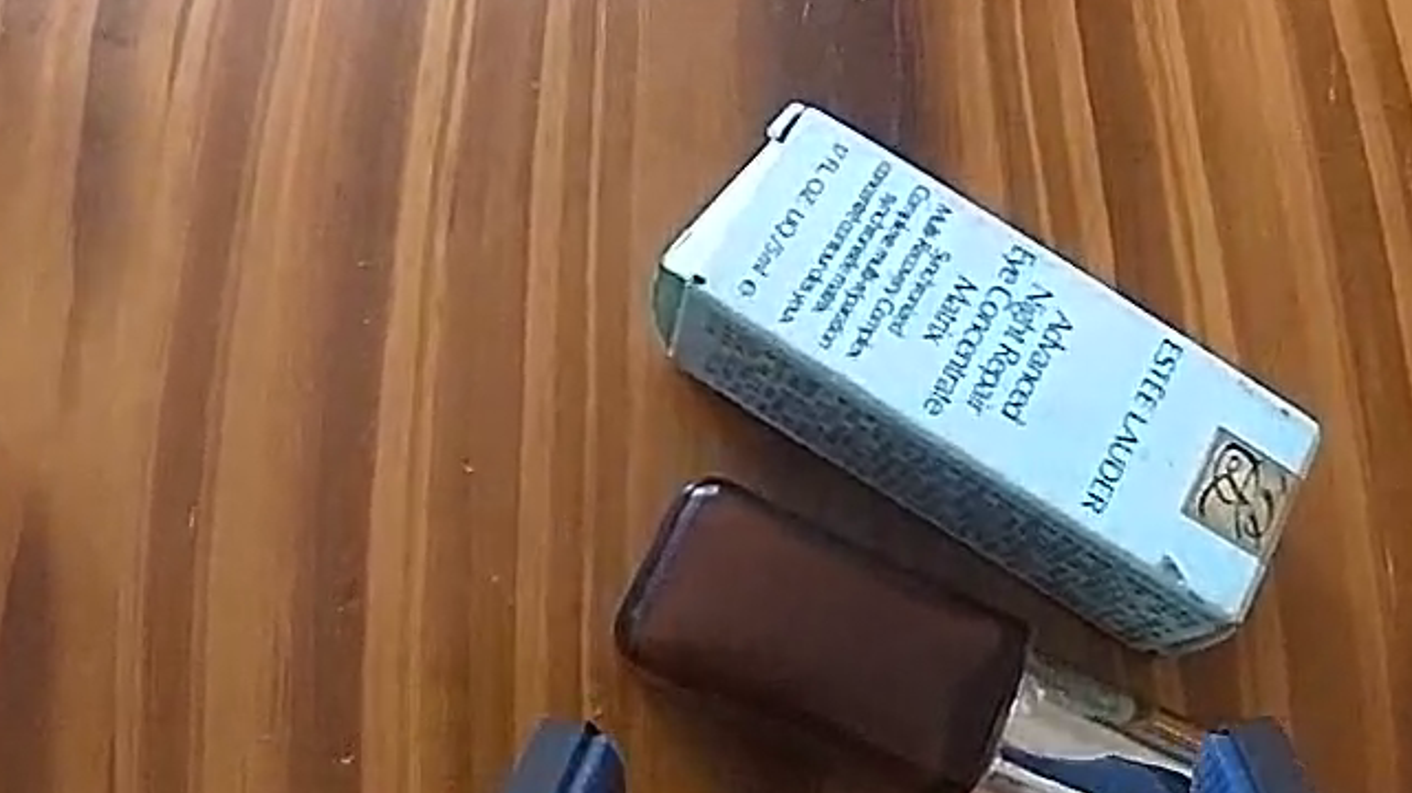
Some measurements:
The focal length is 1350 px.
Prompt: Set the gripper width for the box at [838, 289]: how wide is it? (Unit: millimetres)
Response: 29 millimetres

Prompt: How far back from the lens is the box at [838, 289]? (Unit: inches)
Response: 5.0 inches

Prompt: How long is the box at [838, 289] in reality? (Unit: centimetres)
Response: 6.4 centimetres

